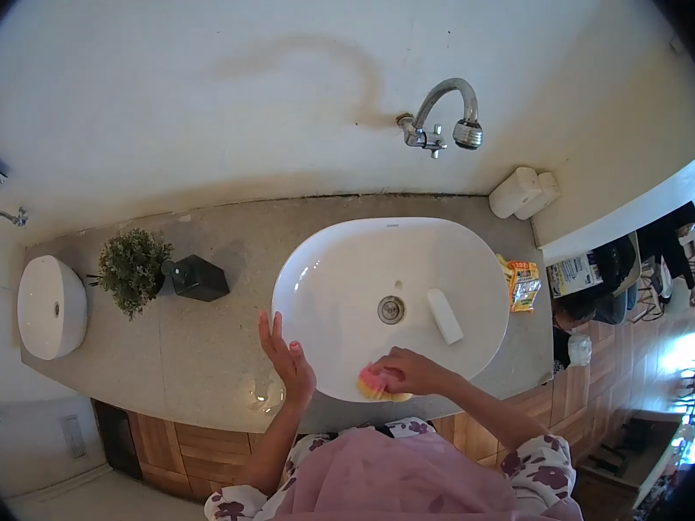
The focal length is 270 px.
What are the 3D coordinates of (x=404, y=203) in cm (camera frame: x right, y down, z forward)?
(15.1, -15.0, 69.1)

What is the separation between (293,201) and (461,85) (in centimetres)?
52.7

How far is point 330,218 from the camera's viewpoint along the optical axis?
679 mm

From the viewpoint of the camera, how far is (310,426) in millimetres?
567

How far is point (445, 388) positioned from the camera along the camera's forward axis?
15.98 inches

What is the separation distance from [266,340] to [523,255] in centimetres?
72.9

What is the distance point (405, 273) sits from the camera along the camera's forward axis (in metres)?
0.60

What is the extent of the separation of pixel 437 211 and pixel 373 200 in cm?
17.5

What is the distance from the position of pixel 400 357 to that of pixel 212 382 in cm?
45.8

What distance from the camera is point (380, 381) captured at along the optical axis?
0.45 meters

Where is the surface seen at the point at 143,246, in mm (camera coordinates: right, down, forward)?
(-427, -29, 442)

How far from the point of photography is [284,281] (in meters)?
0.49

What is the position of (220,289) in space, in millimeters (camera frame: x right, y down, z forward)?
(-294, 68, 572)

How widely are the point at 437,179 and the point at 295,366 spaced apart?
530 mm

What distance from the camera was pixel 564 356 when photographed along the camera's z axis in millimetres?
1172

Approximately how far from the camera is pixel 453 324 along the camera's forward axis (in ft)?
1.77

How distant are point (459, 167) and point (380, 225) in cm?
26.8

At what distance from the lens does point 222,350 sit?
1.906 ft
